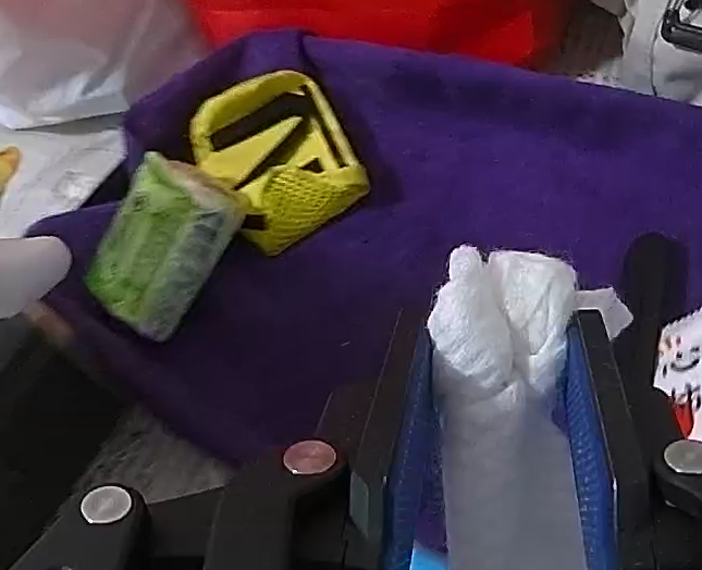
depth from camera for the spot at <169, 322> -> The spot at <169, 322> sits about 29.5 centimetres away.
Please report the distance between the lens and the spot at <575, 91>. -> Estimated at 28.1 centimetres.
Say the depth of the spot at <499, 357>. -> 11.9 centimetres, roughly.
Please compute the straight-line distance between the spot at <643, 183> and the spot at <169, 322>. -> They're about 21.9 centimetres apart.
